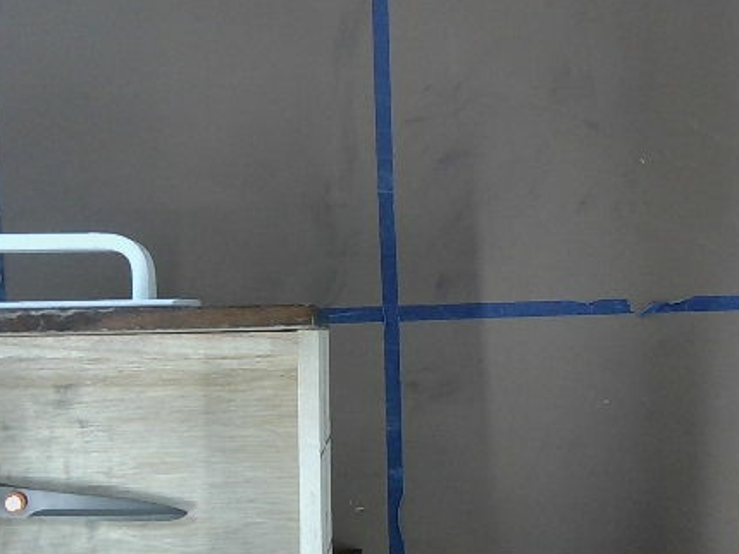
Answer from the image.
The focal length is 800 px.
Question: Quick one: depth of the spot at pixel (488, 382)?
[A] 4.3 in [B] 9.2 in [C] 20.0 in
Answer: [C]

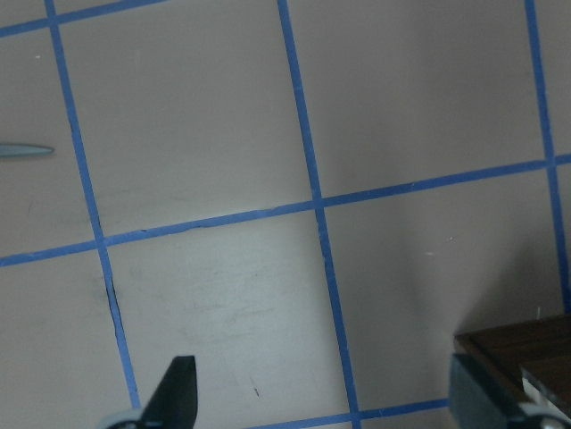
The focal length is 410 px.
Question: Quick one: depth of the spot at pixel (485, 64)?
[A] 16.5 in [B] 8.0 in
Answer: [A]

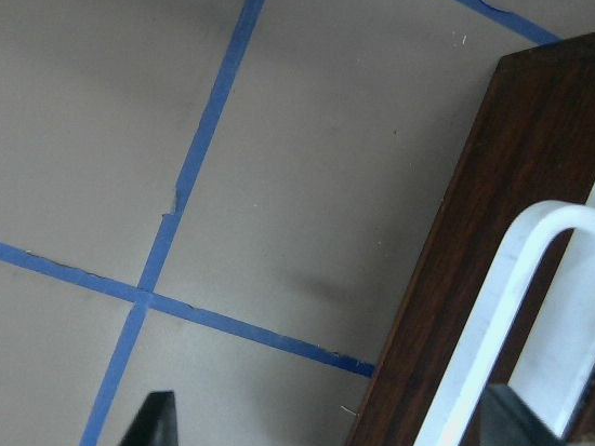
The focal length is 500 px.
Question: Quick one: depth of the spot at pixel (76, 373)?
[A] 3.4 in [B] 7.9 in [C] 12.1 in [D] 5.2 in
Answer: [C]

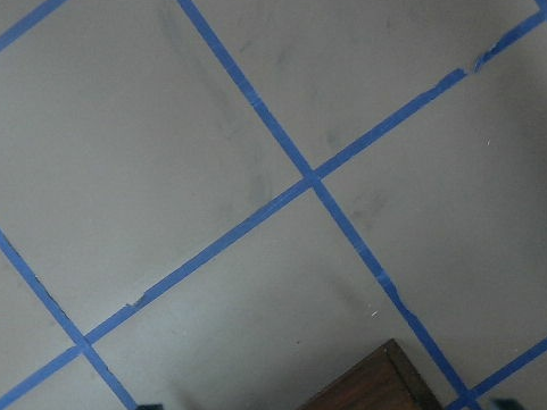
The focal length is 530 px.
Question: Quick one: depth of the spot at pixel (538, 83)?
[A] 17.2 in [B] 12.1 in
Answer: [A]

